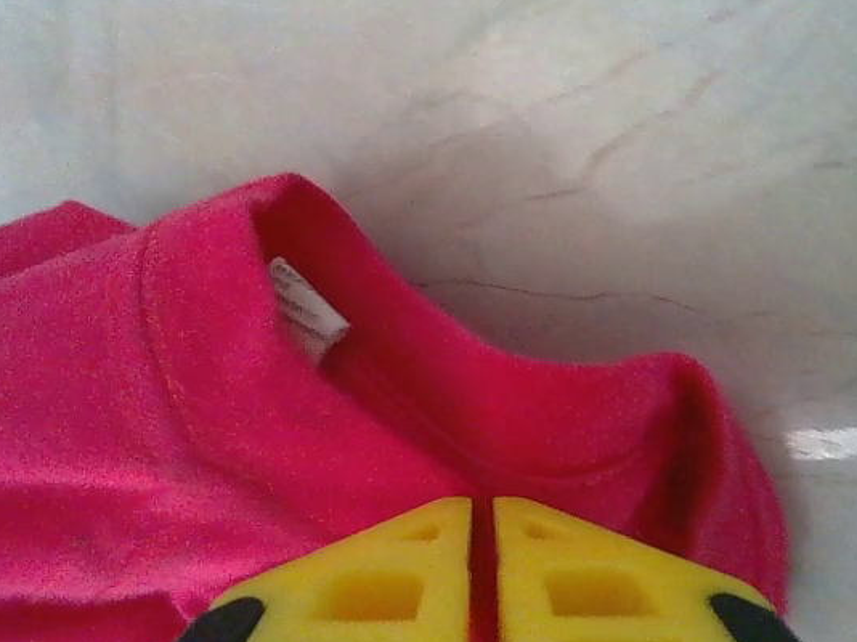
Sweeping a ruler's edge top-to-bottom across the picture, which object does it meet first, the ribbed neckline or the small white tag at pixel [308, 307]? the small white tag
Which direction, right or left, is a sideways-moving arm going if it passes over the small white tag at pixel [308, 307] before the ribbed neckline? right
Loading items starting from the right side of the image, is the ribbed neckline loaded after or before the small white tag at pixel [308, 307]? before
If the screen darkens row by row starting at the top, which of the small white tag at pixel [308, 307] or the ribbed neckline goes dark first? the small white tag
